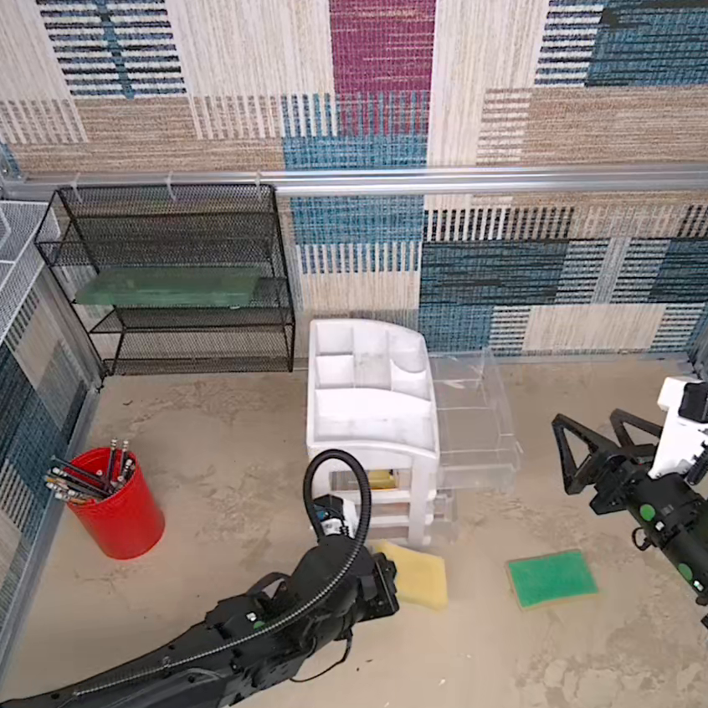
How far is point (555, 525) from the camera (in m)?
1.006
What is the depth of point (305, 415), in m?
0.806
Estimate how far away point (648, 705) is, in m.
0.837
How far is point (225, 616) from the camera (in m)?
0.580
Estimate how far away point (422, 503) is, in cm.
88.4
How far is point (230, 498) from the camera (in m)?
1.046
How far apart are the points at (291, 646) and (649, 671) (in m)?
0.541
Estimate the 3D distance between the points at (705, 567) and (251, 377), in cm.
89.4
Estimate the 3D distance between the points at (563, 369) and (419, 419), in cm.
48.1
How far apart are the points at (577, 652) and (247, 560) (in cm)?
49.9
